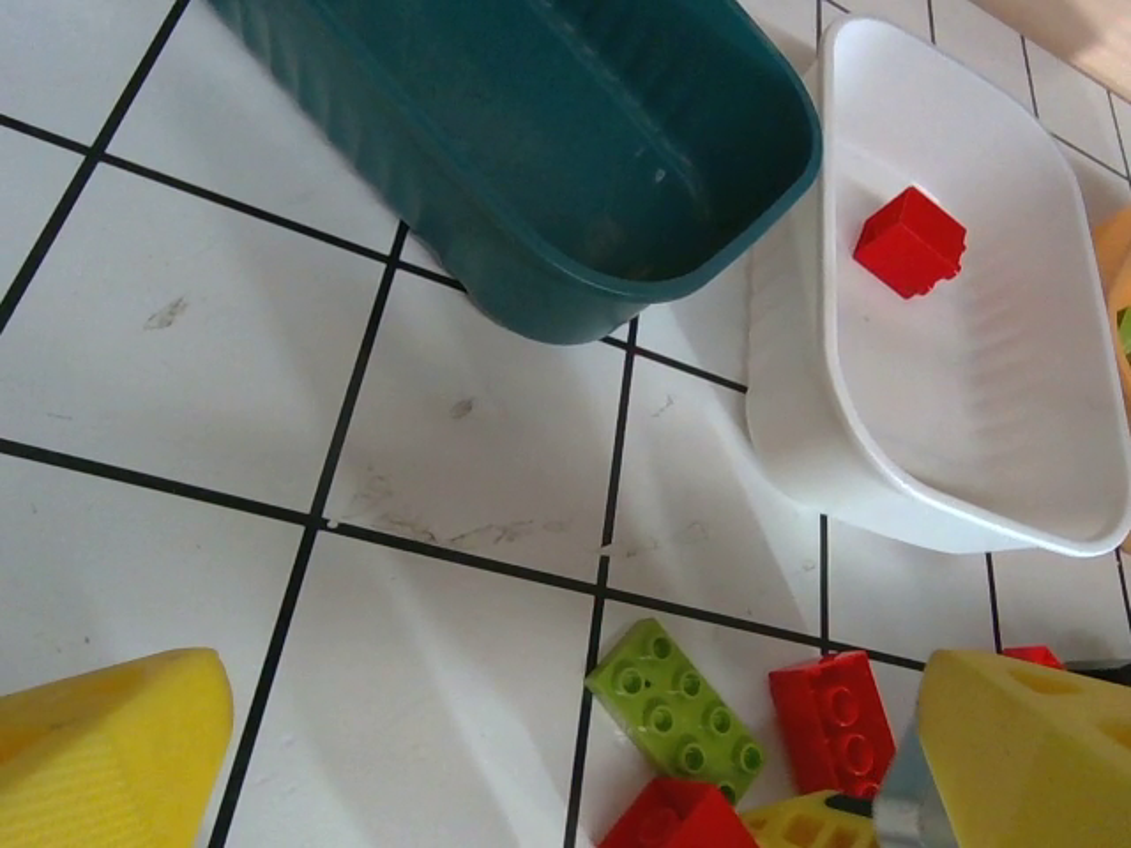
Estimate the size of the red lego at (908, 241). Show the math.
Physical span ≈ 4.9 cm
Edges: (874, 214), (951, 277)
Span in the image = √((951 - 874)² + (277 - 214)²) = 99 px
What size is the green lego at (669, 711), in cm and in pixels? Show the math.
Physical span ≈ 6.2 cm
Edges: (615, 645), (740, 796)
Span in the image = √((740 - 615)² + (796 - 645)²) = 196 px
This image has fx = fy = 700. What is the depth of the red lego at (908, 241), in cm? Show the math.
Distance from the camera = focal length × physical span / span in the image = 700 × 4.9 / 99 = 34.6 cm
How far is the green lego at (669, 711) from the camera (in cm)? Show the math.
Distance from the camera = focal length × physical span / span in the image = 700 × 6.2 / 196 = 22.1 cm
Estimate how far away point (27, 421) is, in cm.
19.4
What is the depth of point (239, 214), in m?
0.239
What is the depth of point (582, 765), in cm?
22.3
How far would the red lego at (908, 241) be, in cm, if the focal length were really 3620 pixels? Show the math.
Distance from the camera = focal length × physical span / span in the image = 3620 × 4.9 / 99 = 179.2 cm
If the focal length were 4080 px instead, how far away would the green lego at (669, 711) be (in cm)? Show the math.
Distance from the camera = focal length × physical span / span in the image = 4080 × 6.2 / 196 = 129.1 cm
